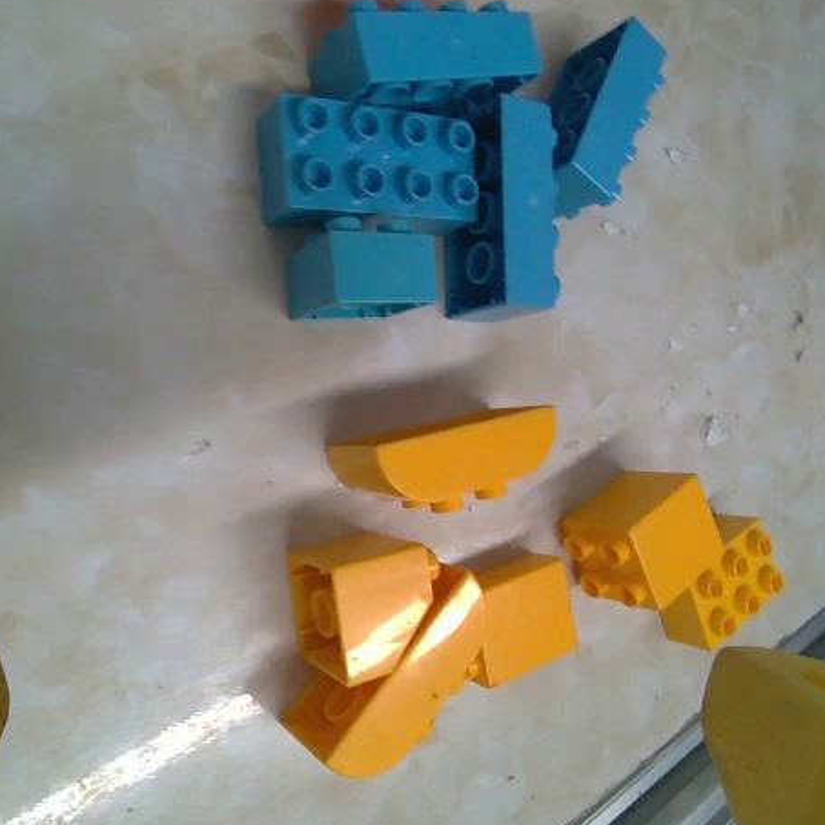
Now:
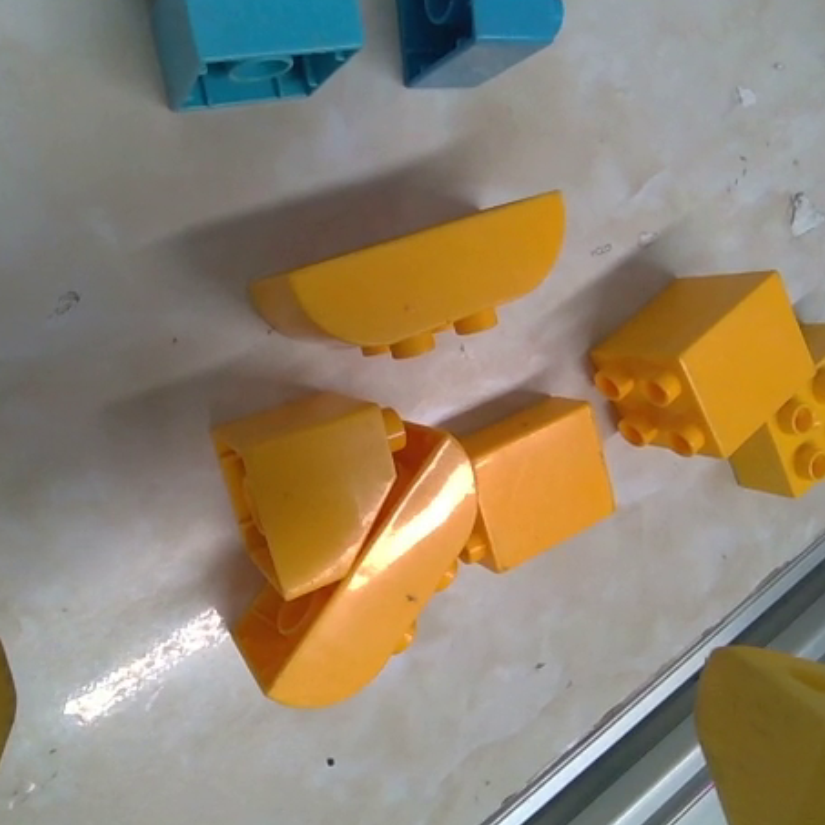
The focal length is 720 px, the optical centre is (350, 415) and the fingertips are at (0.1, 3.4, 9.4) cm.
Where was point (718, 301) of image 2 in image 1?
[655, 491]
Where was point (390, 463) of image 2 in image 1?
[429, 589]
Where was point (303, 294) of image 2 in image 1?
[381, 460]
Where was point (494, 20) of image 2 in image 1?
[519, 292]
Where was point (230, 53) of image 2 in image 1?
[354, 299]
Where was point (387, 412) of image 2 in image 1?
[428, 550]
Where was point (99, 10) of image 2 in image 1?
[253, 251]
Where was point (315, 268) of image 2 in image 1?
[394, 443]
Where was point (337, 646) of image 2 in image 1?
[379, 729]
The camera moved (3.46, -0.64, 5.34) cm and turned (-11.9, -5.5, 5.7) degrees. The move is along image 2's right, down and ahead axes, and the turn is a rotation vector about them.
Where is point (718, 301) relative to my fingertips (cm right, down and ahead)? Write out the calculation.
Match in image 1: (655, 491)
Lens distortion: small
With the camera's turn undone = (655, 491) rotated by (11.9, 5.5, -5.7) degrees = (741, 305)
Shift in x = 741 - 718 = 23 px
Pixels from centre = 741 - 350 = 391 px
Depth = (focal length · move right - pixels from centre · move ahead) / shift = (720 · 3.46 - 391 · 5.34) / 23 = (2491.2 - 2087.94) / 23 = 403.26 / 23 = 17.5 cm
Right of the camera = (x - centre x) · depth / focal length = (718 - 350) · 17.5 / 720 = 8.9 cm
Down from the camera = (y - centre y) · depth / focal length = (301 - 415) · 17.5 / 720 = -2.8 cm
From the fingertips = (right, down, depth) - fingertips = (8.9, -2.8, 17.5) - (0.1, 3.4, 9.4) = (8.8, -6.2, 8.1) cm
Between the fingers? no
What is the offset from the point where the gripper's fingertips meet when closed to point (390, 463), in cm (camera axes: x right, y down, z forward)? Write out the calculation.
Match in image 1: (429, 589)
Lens distortion: small
With the camera's turn undone = (429, 589) rotated by (11.9, 5.5, -5.7) degrees = (506, 426)
Shift in x = 506 - 390 = 116 px
Pixels from centre = 506 - 350 = 156 px
Depth = (focal length · move right - pixels from centre · move ahead) / shift = (720 · 3.46 - 156 · 5.34) / 116 = (2491.2 - 833.04) / 116 = 1658.16 / 116 = 14.3 cm
Right of the camera = (x - centre x) · depth / focal length = (390 - 350) · 14.3 / 720 = 0.8 cm
Down from the camera = (y - centre y) · depth / focal length = (463 - 415) · 14.3 / 720 = 1.0 cm
From the fingertips = (right, down, depth) - fingertips = (0.8, 1.0, 14.3) - (0.1, 3.4, 9.4) = (0.7, -2.4, 4.9) cm
Between the fingers? no
